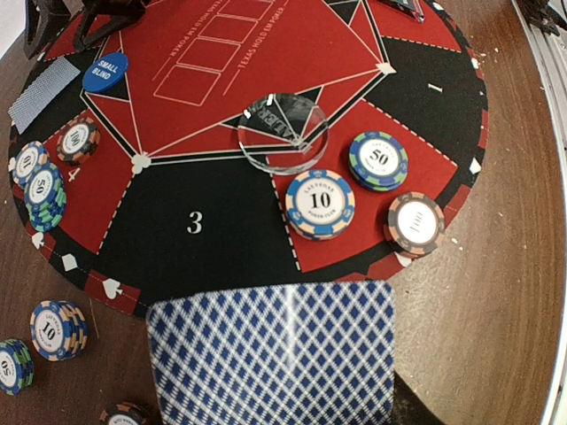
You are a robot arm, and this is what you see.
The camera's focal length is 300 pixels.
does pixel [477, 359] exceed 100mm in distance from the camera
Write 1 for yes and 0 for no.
1
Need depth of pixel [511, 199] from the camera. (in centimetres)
19.2cm
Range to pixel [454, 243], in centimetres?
18.1cm
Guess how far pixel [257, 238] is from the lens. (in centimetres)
17.6cm
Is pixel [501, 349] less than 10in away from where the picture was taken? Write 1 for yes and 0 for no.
1
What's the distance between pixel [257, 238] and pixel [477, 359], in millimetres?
168mm
